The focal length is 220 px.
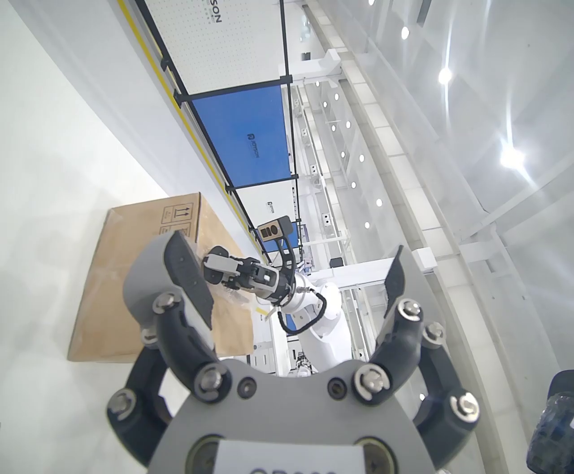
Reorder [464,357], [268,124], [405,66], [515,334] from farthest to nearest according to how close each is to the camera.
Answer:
[405,66] → [464,357] → [515,334] → [268,124]

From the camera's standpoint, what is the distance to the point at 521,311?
3518 mm

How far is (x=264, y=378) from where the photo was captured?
0.062 metres

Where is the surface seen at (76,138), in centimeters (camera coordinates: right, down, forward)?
(-33.4, -15.2, 30.5)

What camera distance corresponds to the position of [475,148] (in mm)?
3816

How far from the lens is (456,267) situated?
15.095 feet

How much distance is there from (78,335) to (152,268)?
0.303m

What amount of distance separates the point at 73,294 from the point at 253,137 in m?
2.770

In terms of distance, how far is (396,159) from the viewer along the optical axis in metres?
5.455

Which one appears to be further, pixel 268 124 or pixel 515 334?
pixel 515 334

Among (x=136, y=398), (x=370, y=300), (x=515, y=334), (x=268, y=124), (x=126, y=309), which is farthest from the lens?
(x=370, y=300)

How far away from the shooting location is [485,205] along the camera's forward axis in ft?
12.760

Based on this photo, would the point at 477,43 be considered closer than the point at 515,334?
Yes

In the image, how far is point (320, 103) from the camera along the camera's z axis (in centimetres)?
734.3

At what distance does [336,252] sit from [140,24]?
6488 millimetres

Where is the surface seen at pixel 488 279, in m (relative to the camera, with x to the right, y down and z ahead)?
(3.973, 0.863, 4.146)

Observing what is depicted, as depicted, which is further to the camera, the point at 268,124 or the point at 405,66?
the point at 405,66

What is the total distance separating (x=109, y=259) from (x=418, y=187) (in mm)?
6041

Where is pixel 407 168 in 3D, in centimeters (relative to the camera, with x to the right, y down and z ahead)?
(290.1, -175.0, 536.9)

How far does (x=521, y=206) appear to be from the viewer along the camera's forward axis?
332.6cm

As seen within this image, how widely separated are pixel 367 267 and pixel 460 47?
4.821 metres

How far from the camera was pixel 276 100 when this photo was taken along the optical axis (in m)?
2.298

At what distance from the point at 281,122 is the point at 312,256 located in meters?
4.839
